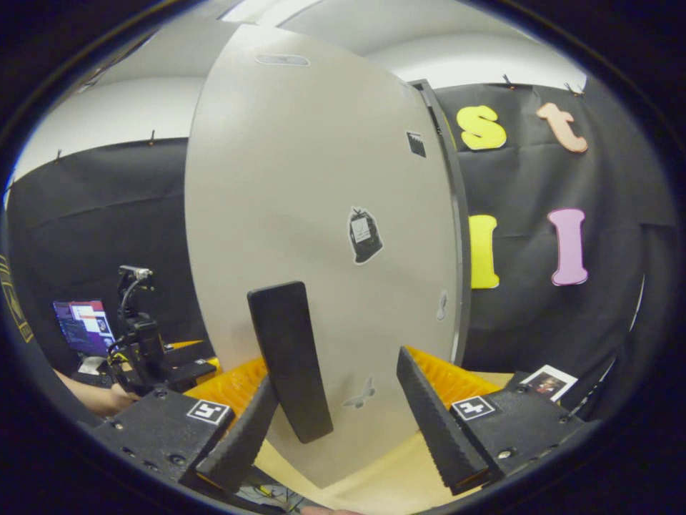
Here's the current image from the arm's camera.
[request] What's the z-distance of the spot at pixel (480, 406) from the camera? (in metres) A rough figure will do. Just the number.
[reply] 0.06
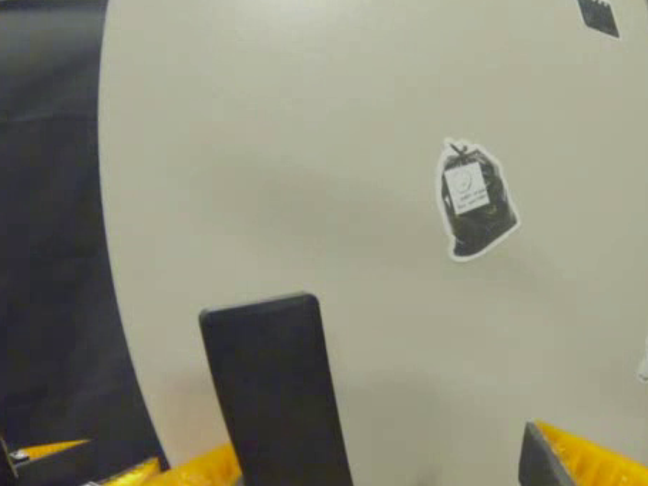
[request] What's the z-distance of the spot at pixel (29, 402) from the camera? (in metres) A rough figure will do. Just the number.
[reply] 0.92
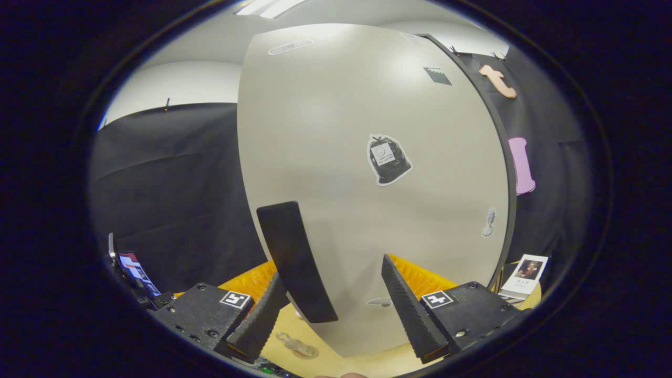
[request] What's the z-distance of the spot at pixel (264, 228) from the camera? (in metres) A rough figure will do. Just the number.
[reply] 0.11
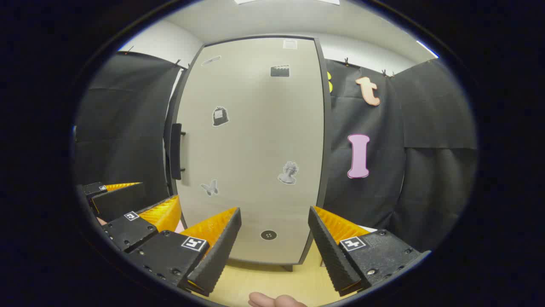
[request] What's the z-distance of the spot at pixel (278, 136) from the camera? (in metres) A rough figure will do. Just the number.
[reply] 0.27
